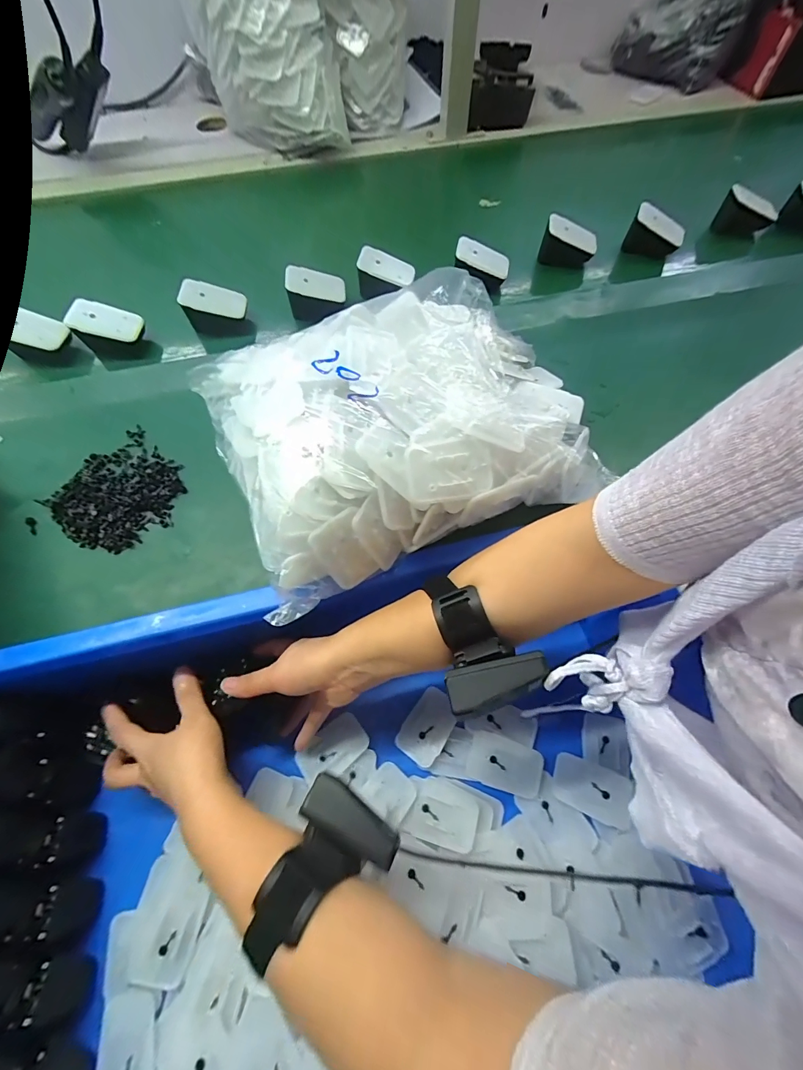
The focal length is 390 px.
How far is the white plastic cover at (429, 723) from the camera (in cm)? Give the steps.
Opposite edges: (446, 694), (404, 754)
Real size ≈ 7.6 cm
Size in pixels = √((446 - 404)² + (754 - 694)²) = 73 px
Distance from the camera = focal length · real size / size in pixels = 390 · 7.6 / 73 = 40.6 cm
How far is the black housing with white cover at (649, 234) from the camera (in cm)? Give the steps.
Opposite edges: (651, 203), (627, 254)
Real size ≈ 7.5 cm
Size in pixels = √((651 - 627)² + (254 - 203)²) = 56 px
Distance from the camera = focal length · real size / size in pixels = 390 · 7.5 / 56 = 52.2 cm
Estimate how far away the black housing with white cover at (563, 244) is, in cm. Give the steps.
Opposite edges: (543, 236), (595, 253)
Real size ≈ 7.3 cm
Size in pixels = √((595 - 543)² + (253 - 236)²) = 55 px
Distance from the camera = focal length · real size / size in pixels = 390 · 7.3 / 55 = 51.8 cm
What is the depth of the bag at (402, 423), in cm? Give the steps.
Opposite edges: (254, 536), (582, 399)
Real size ≈ 31.3 cm
Size in pixels = √((582 - 254)² + (536 - 399)²) = 355 px
Distance from the camera = focal length · real size / size in pixels = 390 · 31.3 / 355 = 34.4 cm
